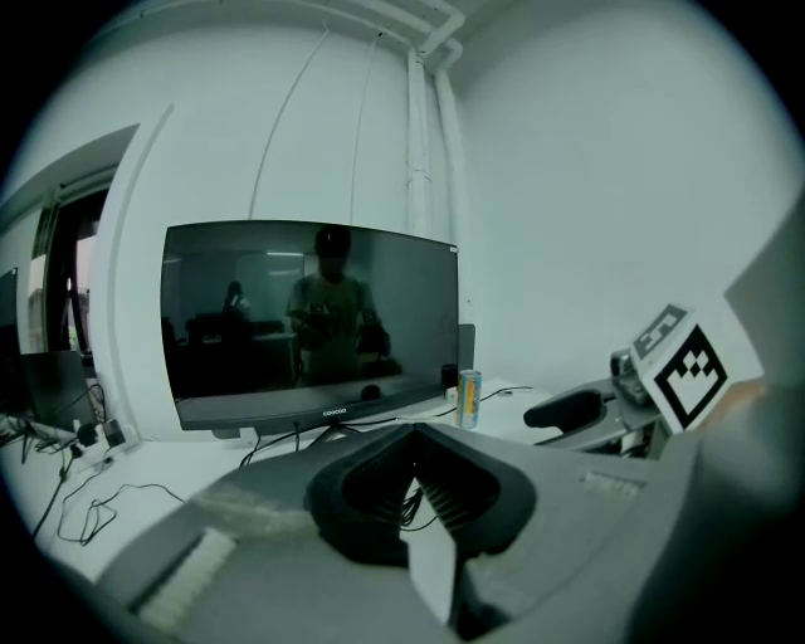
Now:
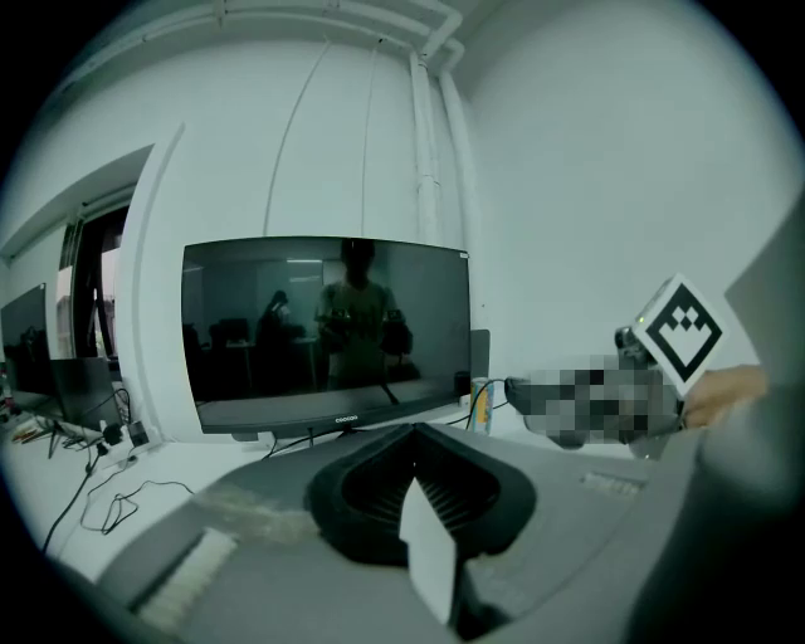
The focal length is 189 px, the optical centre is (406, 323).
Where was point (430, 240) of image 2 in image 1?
[420, 233]
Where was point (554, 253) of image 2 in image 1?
[539, 251]
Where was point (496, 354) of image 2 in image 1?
[480, 348]
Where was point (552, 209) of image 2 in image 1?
[540, 209]
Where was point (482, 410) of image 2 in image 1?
[470, 402]
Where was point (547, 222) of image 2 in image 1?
[534, 221]
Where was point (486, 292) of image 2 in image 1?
[472, 288]
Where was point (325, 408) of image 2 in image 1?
[309, 403]
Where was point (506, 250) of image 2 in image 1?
[492, 248]
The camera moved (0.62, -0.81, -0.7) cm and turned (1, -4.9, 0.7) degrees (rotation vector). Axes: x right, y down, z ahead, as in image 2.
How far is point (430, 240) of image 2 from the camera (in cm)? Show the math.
Match in image 1: (420, 233)
Lens distortion: small
Corrected for the turn = (420, 233) rotated by (-1, 4.9, -0.7) degrees = (435, 236)
Parallax in x = 435 - 430 = 5 px, too small to triangulate
Estimated depth ≈ 56.5 cm
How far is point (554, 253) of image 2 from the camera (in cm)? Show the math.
Match in image 1: (539, 251)
Lens distortion: too large to triangulate
Estimated depth ≈ 56.9 cm
